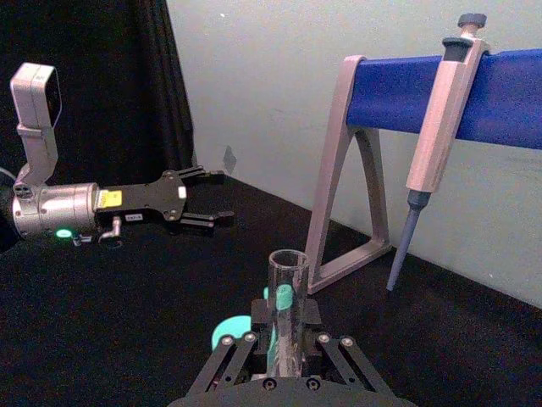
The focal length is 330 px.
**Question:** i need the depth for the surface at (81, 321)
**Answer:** 15.2 in

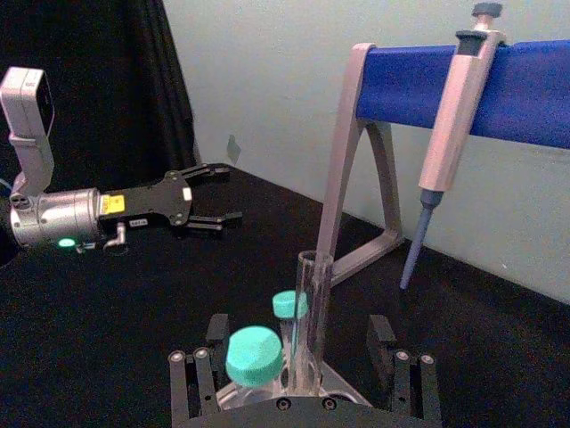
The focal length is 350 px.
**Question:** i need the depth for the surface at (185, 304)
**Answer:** 16.8 in

